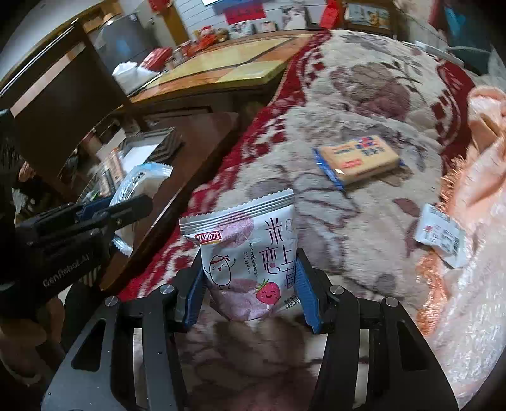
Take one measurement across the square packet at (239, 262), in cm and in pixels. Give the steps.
True span ≈ 5.1 cm
Edges: (205, 272), (296, 247)
Span in pixels = √((296 - 205)² + (272 - 247)²) = 94 px
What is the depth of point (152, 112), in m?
0.87
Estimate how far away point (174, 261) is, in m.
0.23
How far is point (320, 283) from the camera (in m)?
0.08
